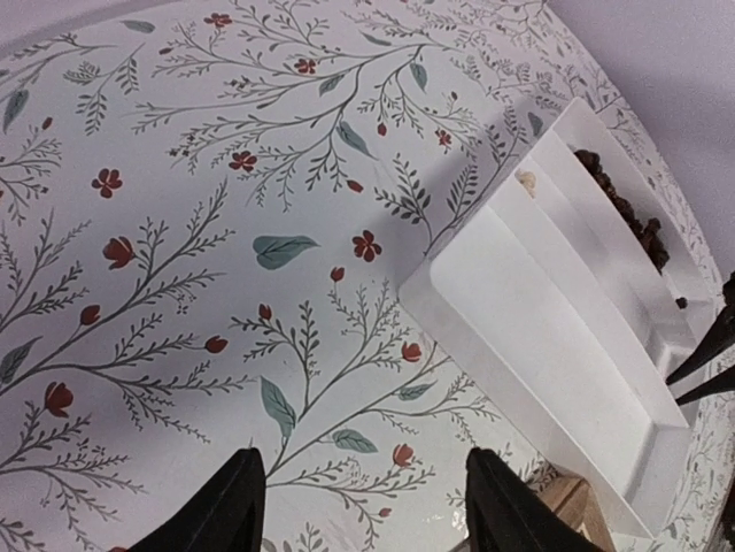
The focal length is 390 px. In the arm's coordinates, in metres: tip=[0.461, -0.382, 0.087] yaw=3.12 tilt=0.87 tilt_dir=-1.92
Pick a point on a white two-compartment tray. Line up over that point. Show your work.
White two-compartment tray: at (544, 298)
Spot straight below the gripper: (301, 444)
Error right in the image ≈ 0.158 m
Error up in the image ≈ 0.083 m
Image right, in the arm's axes = (cos(yaw), sin(yaw)) = (cos(3.12), sin(3.12)) = (-1.000, 0.022)
Image up, in the arm's axes = (-sin(yaw), cos(yaw)) = (-0.022, -1.000)
Move = error right × image right + error up × image up = 0.158 × (-1.000, 0.022) + 0.083 × (-0.022, -1.000) = (-0.160, -0.080) m
Target = tip + move = (0.461, -0.382) + (-0.160, -0.080) = (0.301, -0.462) m
Length of the move = √((-0.160)² + (-0.080)²) = 0.179 m
Lined up to begin with (within 0.02 m)? 0.179 ≥ 0.02, so no
